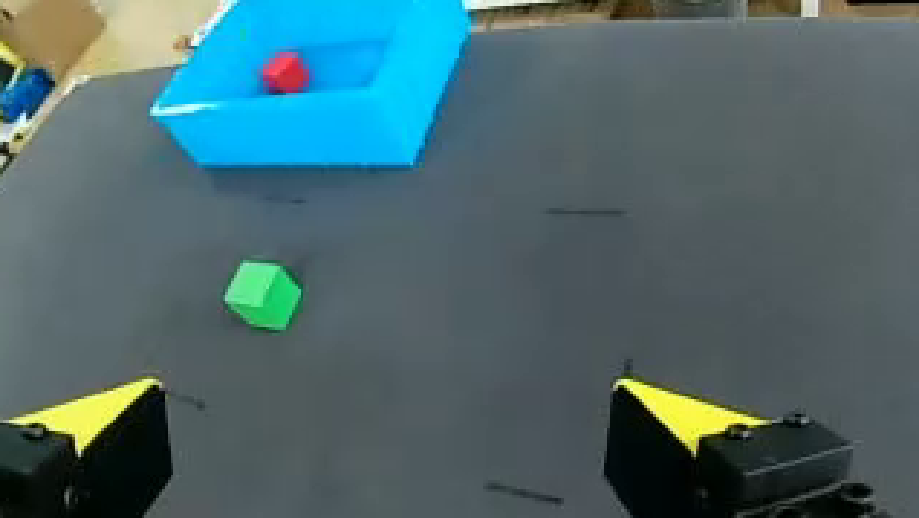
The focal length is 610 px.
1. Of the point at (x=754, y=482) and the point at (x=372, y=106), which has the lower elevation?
the point at (x=372, y=106)
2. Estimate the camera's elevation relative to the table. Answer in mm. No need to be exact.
275 mm
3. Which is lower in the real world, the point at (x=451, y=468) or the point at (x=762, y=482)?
the point at (x=451, y=468)
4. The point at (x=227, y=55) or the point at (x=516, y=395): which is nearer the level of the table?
the point at (x=516, y=395)
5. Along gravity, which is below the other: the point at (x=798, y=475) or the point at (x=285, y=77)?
the point at (x=285, y=77)
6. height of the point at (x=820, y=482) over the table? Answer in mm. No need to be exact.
183 mm
